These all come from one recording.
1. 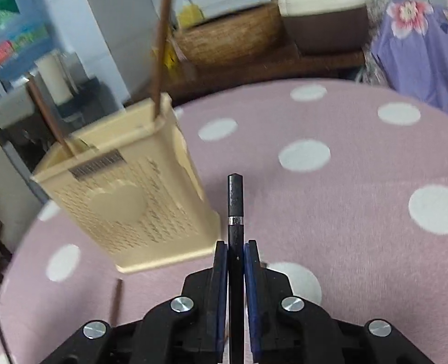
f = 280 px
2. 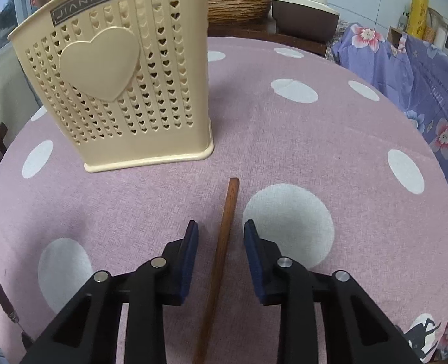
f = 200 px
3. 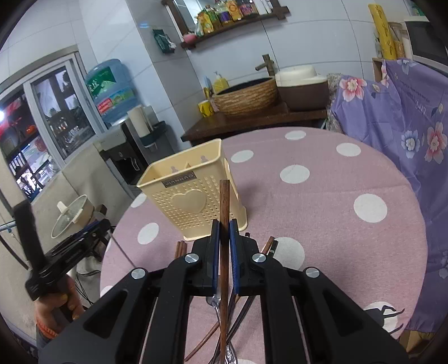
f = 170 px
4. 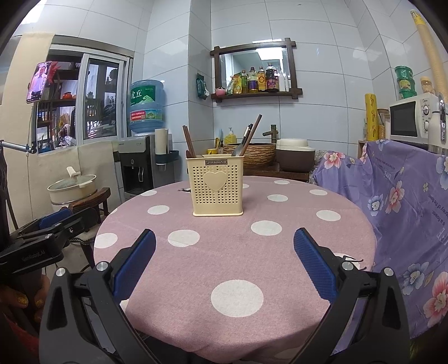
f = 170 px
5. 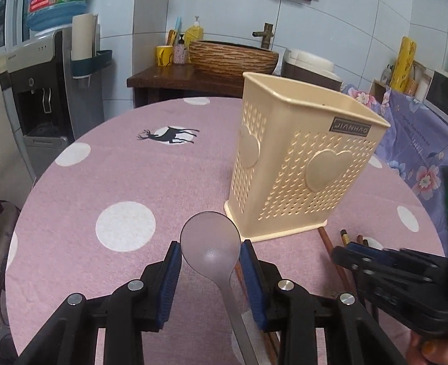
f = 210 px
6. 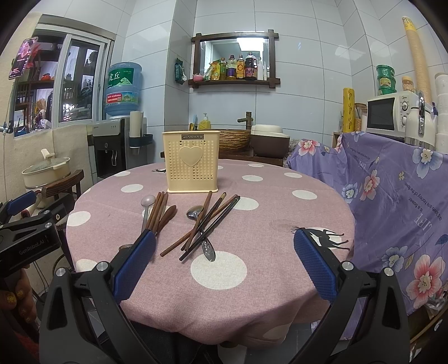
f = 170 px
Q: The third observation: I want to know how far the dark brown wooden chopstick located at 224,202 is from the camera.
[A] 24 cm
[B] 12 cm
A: B
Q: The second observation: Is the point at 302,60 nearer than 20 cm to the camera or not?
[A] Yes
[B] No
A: B
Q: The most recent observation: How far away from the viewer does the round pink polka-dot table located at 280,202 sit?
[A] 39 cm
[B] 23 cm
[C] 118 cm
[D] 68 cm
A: A
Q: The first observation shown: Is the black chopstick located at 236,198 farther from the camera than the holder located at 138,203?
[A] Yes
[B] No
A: B
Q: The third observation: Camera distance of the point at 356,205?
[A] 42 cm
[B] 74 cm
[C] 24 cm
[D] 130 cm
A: C
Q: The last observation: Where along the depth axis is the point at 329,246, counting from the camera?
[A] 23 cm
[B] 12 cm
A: A
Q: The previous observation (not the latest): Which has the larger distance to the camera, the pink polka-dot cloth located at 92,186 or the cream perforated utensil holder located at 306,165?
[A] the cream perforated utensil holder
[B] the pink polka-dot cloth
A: B
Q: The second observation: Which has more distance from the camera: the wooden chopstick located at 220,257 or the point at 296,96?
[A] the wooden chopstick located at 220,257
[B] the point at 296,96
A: B
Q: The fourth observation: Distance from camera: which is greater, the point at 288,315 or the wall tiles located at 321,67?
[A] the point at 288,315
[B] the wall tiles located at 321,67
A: B
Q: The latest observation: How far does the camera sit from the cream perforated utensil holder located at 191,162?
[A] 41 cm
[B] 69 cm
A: A
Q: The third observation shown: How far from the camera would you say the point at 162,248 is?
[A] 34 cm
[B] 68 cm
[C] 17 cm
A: A
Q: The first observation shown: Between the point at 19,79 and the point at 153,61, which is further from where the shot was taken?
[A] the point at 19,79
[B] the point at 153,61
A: B
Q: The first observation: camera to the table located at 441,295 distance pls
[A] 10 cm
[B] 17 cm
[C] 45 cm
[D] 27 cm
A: B
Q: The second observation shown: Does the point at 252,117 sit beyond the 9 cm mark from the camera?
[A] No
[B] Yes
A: B
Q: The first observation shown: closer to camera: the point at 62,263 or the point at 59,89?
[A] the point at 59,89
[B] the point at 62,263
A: B
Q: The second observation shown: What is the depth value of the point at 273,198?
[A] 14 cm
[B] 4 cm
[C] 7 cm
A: A
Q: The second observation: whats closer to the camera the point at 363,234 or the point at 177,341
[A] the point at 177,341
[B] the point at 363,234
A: A
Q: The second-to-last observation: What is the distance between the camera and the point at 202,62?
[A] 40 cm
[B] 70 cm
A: B
